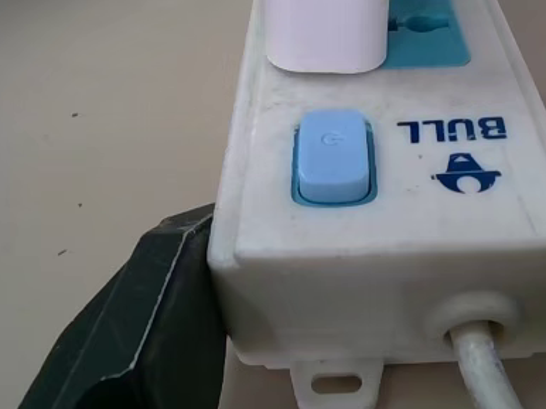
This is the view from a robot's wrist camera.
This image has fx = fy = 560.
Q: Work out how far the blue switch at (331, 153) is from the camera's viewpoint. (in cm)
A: It's 8.5 cm away.
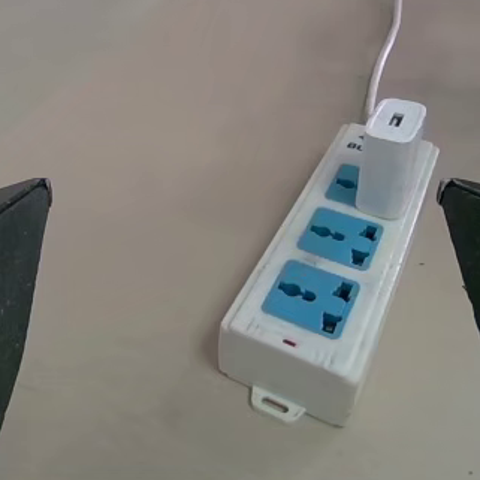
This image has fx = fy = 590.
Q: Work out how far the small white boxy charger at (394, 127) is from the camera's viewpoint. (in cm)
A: It's 27.2 cm away.
